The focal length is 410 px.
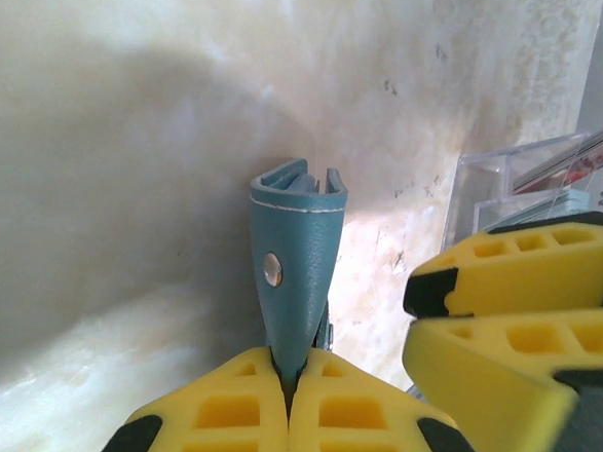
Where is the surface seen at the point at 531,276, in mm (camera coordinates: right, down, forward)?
(69, 15, 124)

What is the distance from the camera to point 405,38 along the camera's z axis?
0.612ft

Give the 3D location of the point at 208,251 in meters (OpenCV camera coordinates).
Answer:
(-0.029, 0.008, 0.126)

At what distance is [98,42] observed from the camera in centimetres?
9.0

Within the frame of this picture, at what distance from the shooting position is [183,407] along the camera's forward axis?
6.5 cm

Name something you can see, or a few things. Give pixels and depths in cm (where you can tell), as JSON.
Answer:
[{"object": "clear tray", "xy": [498, 183]}, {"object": "card holder", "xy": [295, 264], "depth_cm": 7.9}]

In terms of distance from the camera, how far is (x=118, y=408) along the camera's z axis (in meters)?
0.113

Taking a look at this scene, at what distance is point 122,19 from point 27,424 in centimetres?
10.1

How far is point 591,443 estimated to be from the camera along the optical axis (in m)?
0.080

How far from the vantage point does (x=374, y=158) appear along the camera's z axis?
0.618ft

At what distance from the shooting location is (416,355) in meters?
0.108

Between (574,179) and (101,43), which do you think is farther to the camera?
(574,179)

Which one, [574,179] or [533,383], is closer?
[533,383]

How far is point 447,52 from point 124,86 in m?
0.184

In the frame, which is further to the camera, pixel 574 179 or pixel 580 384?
pixel 574 179

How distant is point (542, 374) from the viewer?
8.2 cm

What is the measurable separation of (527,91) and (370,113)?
0.792ft

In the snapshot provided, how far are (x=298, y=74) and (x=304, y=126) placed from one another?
0.018 metres
